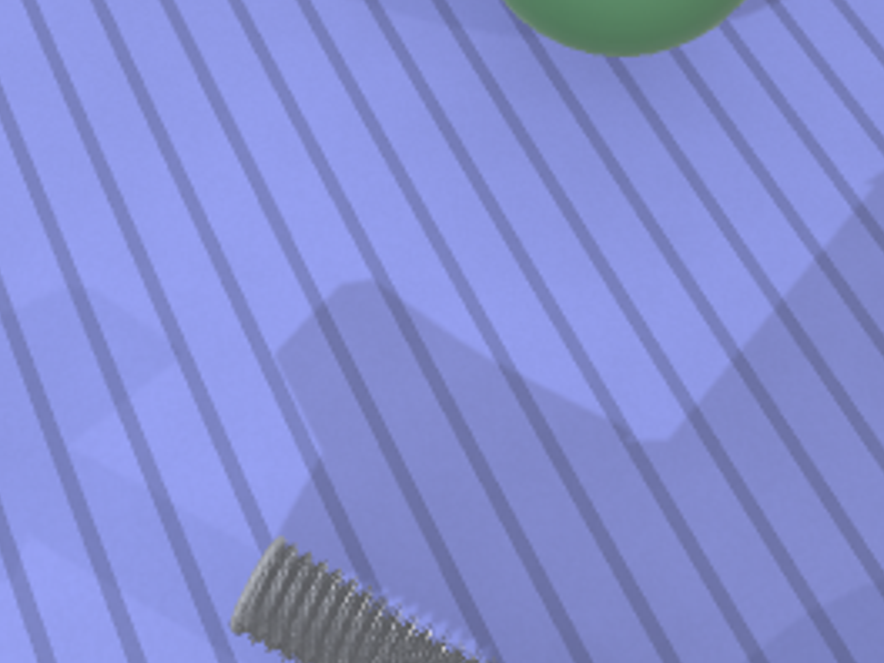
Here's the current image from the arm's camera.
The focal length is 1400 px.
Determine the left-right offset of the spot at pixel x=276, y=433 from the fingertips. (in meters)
left: 0.011 m
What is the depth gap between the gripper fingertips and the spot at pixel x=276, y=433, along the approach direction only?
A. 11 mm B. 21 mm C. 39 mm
C
